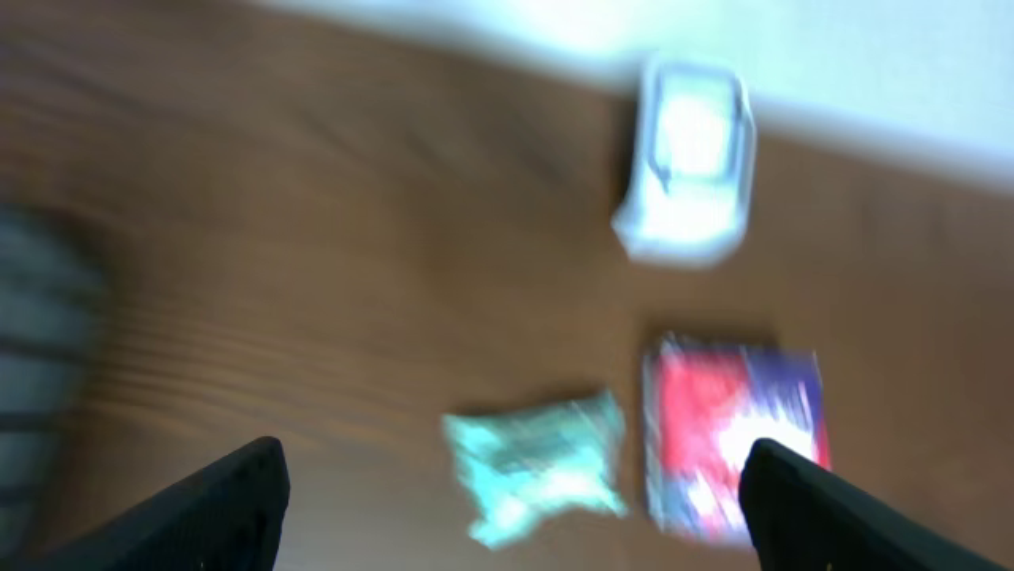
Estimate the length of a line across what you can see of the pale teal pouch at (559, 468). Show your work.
Physical size: about 10.3 cm
Edge pixels: (462, 483), (615, 460)
Size in the image = sqrt((615 - 462)^2 + (483 - 460)^2) = 155 px
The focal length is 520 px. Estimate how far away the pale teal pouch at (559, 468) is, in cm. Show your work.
Distance = focal length * physical size / size in the image = 520 * 10.3 / 155 = 34.6 cm
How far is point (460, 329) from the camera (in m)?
0.384
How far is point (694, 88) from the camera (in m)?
0.380
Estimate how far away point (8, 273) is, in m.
0.312
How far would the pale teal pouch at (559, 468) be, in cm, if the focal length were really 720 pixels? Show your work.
Distance = focal length * physical size / size in the image = 720 * 10.3 / 155 = 47.8 cm
